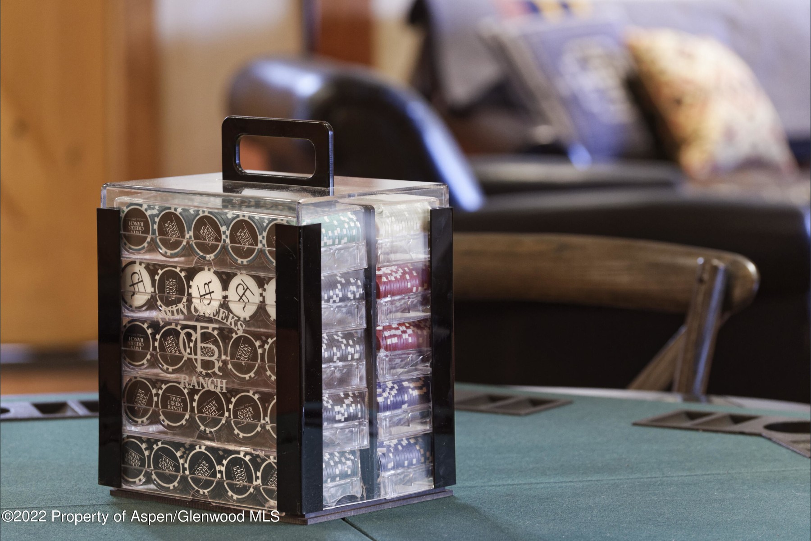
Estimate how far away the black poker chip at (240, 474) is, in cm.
256.4
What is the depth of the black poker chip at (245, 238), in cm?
254.7
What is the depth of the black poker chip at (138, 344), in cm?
261.2
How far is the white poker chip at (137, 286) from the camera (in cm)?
261.0
